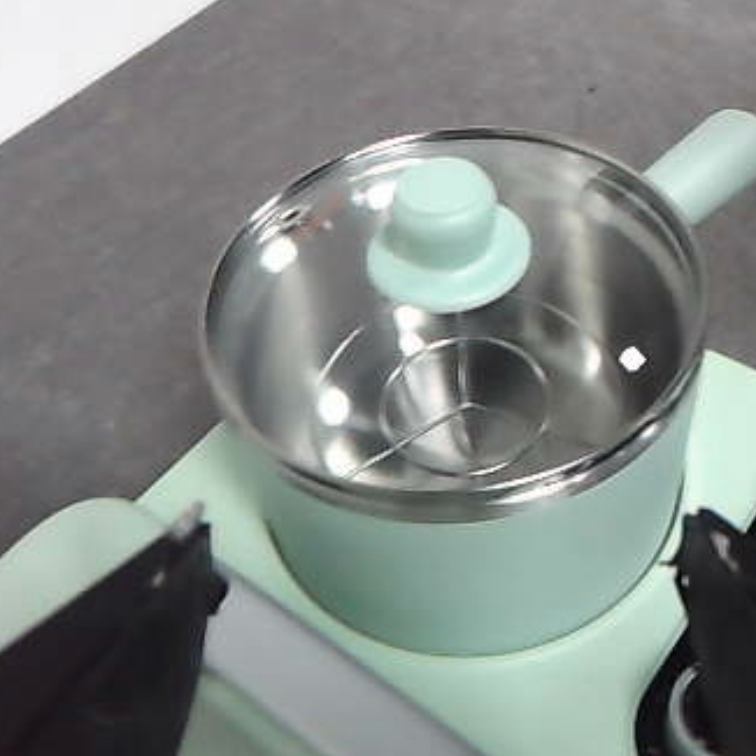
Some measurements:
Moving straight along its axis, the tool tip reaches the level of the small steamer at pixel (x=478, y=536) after 14 centimetres.
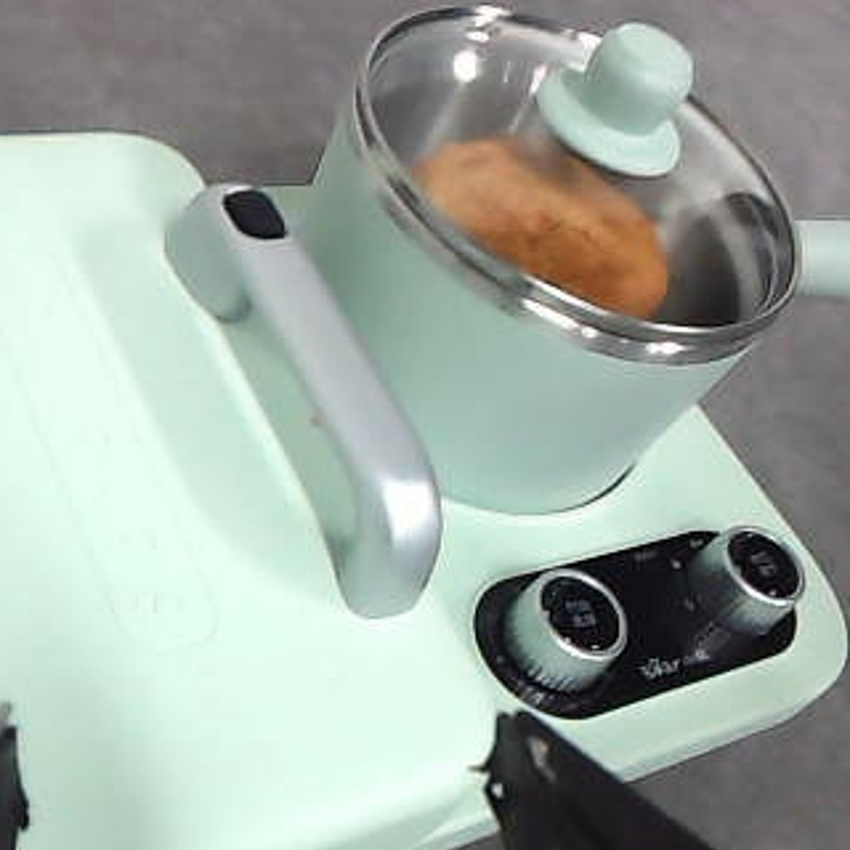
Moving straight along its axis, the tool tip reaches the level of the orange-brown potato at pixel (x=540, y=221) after 28 centimetres.
